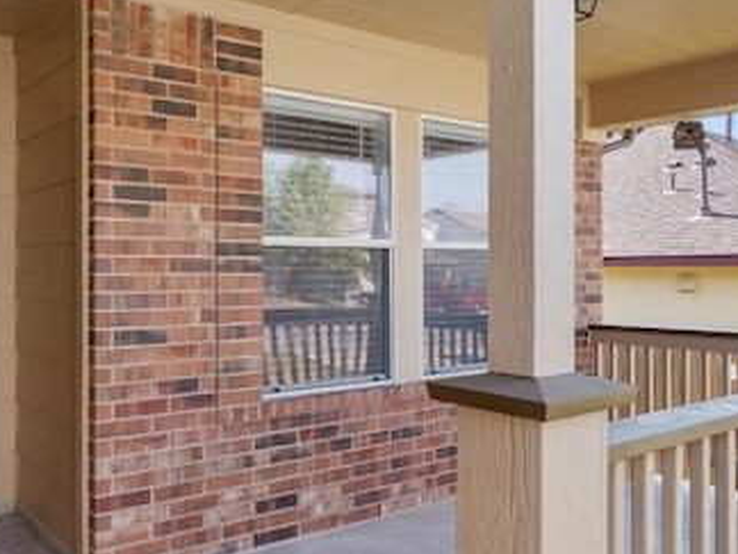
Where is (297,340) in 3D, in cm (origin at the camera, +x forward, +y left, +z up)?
(391, 37, -33)

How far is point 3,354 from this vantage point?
13.1 ft

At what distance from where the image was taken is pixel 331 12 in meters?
3.78

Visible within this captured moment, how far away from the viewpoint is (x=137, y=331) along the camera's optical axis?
323cm

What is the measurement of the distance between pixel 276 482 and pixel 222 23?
219cm

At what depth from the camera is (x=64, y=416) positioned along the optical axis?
3.44m

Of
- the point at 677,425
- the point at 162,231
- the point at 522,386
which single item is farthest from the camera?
the point at 162,231

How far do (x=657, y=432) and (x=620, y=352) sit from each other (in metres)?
3.29

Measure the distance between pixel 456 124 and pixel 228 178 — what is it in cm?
164

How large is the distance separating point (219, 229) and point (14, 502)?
195cm

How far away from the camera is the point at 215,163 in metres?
3.49

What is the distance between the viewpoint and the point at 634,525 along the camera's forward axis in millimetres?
1787

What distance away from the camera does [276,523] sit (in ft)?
12.1

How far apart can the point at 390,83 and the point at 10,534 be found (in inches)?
121

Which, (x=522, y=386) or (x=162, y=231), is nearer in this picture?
(x=522, y=386)

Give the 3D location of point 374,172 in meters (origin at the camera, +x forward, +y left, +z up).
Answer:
(4.22, -0.03, 0.58)

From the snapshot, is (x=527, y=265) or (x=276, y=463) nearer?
(x=527, y=265)

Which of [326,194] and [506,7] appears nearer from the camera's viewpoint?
[506,7]

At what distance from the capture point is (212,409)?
3477 millimetres

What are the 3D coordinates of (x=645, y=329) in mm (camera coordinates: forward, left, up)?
(4869, -1723, -329)

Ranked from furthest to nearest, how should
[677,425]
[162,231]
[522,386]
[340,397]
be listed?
[340,397] > [162,231] > [677,425] > [522,386]

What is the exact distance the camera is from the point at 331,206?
4043mm

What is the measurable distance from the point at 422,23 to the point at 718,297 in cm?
800
